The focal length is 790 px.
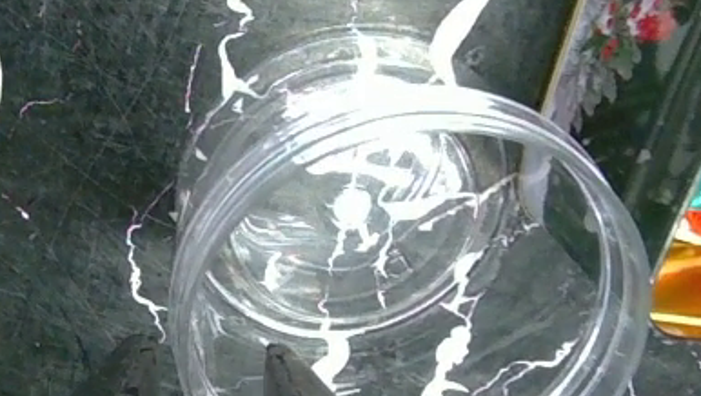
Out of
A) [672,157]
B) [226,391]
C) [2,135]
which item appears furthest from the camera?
[226,391]

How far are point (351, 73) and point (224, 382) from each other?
8.3cm

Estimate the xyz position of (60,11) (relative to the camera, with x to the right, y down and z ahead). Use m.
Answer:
(-0.061, -0.039, 0.161)

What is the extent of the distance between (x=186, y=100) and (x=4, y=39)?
0.041 meters

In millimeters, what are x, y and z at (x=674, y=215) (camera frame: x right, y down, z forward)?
(54, 3, 144)

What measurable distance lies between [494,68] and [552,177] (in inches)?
1.09

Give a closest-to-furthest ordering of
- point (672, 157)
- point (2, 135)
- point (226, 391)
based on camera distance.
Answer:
point (672, 157)
point (2, 135)
point (226, 391)

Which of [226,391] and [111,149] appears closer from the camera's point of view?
[111,149]

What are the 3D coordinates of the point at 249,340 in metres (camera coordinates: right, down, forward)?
(-0.026, 0.037, 0.200)

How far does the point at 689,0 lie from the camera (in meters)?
0.145

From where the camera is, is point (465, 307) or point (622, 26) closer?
point (622, 26)

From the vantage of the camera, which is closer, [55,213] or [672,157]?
[672,157]

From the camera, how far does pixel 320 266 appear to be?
7.82 inches

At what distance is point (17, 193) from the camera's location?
174 mm

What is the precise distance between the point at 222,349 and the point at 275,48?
0.250 ft

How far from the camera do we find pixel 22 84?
0.165 meters

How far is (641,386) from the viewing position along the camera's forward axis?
0.776 ft

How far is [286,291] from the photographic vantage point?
0.199 meters

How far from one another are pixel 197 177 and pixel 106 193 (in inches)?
0.85

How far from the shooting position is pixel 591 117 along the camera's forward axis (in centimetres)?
16.7

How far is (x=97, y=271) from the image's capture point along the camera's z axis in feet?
0.613

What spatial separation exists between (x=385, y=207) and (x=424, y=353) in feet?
0.152

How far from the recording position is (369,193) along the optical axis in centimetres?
19.3
